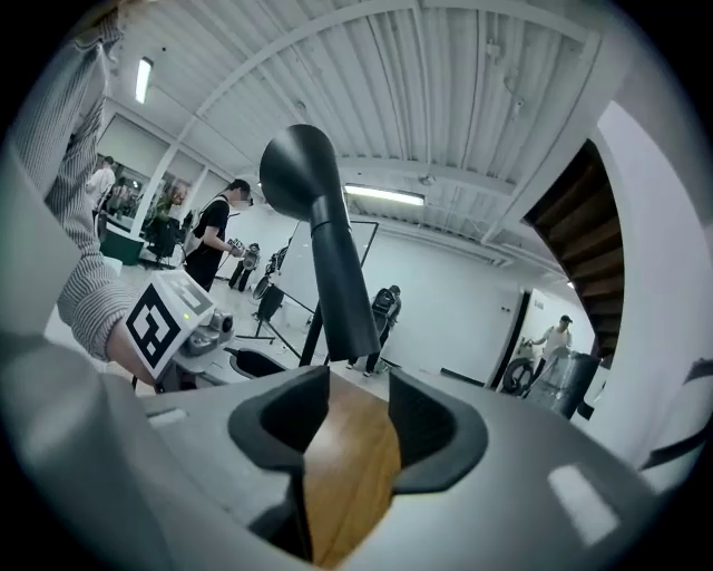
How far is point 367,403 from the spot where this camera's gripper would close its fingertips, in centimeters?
71.4

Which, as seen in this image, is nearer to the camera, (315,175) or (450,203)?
(315,175)

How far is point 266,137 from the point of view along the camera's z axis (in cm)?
200.9

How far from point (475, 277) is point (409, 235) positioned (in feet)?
5.139

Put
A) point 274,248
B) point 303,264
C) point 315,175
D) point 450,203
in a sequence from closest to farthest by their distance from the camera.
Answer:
point 315,175 < point 303,264 < point 450,203 < point 274,248

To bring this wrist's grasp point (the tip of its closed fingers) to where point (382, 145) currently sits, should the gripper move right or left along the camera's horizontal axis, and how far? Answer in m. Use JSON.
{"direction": "right", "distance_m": 0.317}

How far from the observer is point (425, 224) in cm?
328.1

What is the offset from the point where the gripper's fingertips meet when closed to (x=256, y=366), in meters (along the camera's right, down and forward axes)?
(-0.111, 0.043, 0.060)

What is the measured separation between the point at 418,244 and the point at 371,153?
1997mm

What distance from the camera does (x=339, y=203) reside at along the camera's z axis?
0.179 metres

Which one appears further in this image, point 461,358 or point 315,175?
point 461,358

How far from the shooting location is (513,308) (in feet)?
8.354

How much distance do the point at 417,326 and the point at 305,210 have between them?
331.4 centimetres

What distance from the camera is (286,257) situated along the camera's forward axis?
6.504ft

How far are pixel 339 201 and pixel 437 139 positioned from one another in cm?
209.1

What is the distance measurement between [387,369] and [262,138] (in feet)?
15.193

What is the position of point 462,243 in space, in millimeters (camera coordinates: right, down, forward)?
(1884, -724, 2700)

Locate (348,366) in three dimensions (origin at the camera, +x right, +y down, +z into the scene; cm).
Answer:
(-16.3, 135.6, 260.3)

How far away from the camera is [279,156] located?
0.557 feet

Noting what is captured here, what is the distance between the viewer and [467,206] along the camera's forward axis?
218.4cm

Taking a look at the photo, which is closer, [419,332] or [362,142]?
[362,142]

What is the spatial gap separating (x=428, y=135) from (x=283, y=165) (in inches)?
69.36

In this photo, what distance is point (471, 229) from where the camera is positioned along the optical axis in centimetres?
268.0

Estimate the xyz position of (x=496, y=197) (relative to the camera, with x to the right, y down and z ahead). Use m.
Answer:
(1.835, -1.143, 1.717)

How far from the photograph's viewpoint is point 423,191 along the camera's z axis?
7.631 feet

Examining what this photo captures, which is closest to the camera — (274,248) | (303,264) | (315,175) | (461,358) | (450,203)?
(315,175)

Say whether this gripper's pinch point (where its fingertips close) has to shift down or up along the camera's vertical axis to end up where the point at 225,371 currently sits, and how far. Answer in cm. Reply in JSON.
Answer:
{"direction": "down", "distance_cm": 2.6}
